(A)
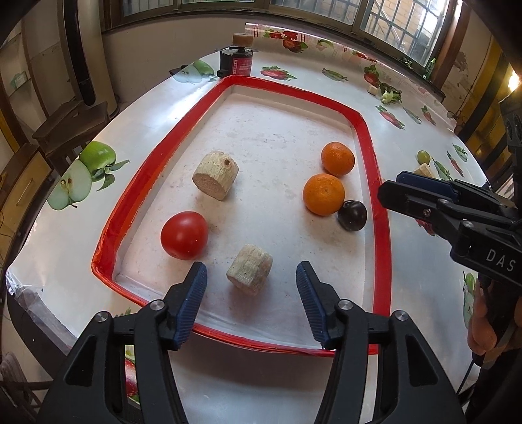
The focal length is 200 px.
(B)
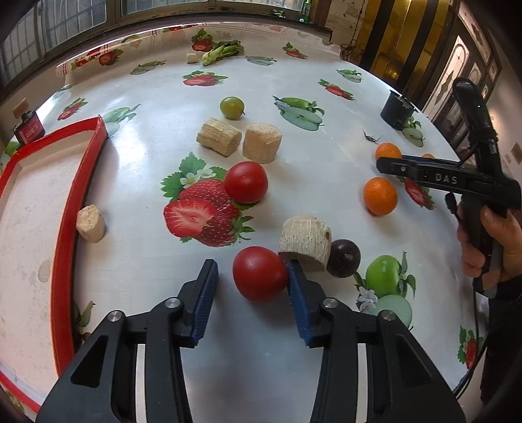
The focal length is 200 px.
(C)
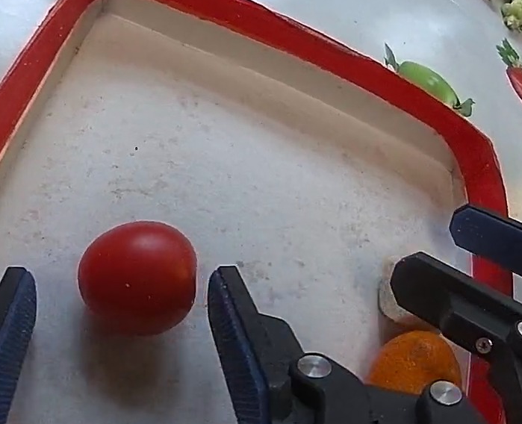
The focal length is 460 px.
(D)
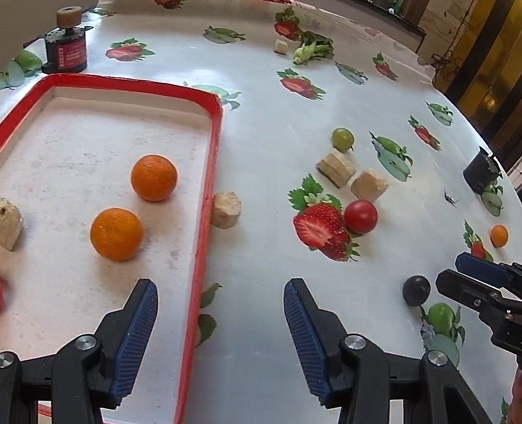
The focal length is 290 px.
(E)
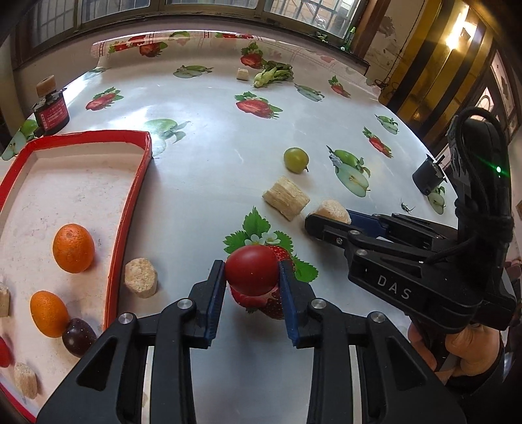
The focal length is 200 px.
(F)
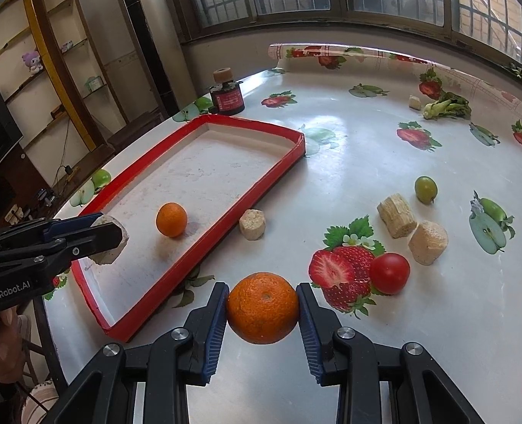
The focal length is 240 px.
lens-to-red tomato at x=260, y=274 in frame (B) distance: 4.0 in
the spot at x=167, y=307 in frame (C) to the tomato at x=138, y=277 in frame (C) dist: 0.5 in
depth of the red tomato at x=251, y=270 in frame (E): 4.2 in
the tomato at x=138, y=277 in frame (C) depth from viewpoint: 4.4 in
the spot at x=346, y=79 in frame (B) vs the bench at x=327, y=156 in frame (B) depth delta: 7.6 in
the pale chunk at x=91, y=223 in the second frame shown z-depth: 4.4 in
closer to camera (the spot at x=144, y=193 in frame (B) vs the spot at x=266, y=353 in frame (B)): the spot at x=266, y=353 in frame (B)
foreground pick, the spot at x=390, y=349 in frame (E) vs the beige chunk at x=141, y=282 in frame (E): the spot at x=390, y=349 in frame (E)
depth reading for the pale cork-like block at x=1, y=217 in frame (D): 5.4 in
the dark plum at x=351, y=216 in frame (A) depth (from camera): 5.9 in
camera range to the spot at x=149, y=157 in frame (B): 6.8 in
